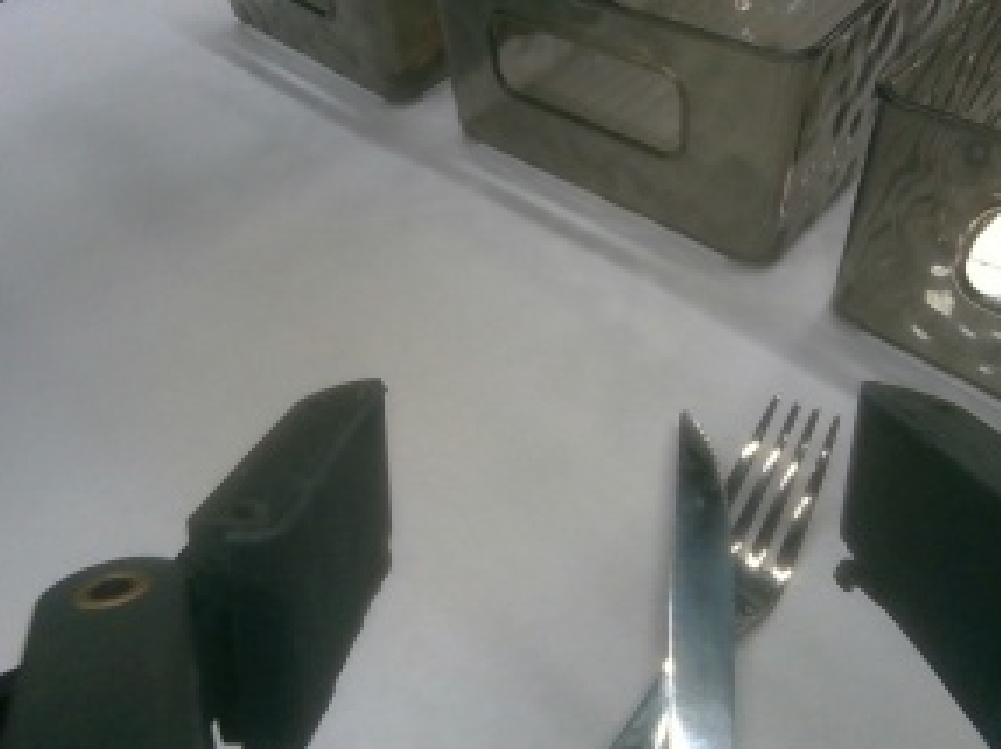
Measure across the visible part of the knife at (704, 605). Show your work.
Physical span ≈ 1.5 cm
Opposite edges: (670, 605), (733, 605)
Span in pixels = 733 - 670 = 63 px
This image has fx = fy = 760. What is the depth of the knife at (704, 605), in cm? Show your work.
Distance from the camera = focal length * physical span / span in pixels = 760 * 1.5 / 63 = 18.1 cm
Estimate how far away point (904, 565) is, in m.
0.088
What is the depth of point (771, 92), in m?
0.205
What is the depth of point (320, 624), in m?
0.073
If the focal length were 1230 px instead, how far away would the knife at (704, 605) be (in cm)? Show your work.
Distance from the camera = focal length * physical span / span in pixels = 1230 * 1.5 / 63 = 29.3 cm
